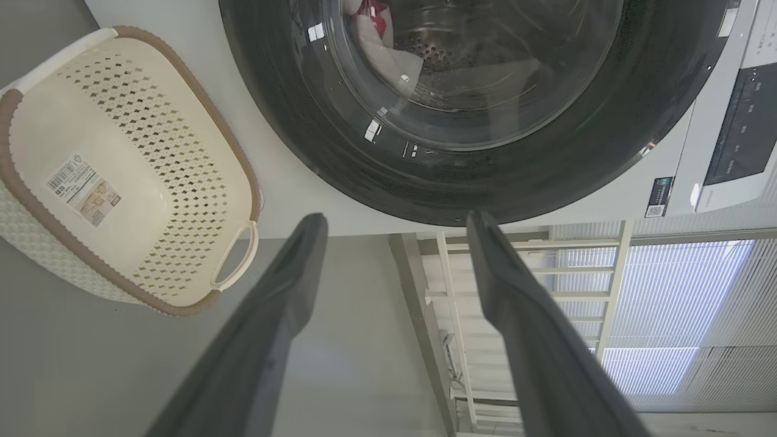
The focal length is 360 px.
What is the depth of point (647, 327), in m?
1.918
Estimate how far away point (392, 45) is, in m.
0.495
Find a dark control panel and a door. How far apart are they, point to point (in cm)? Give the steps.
Dark control panel: pixel (749, 120), depth ≈ 39.8 cm
Door: pixel (263, 55), depth ≈ 38.0 cm
Gap across the image ≈ 55.6 cm
Depth gap = 39.8 - 38.0 = 1.8 cm
Straight-line distance = √(gap across the image² + depth gap²) = √(55.6² + 1.8²) = 55.6 cm
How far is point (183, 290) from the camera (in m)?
0.433
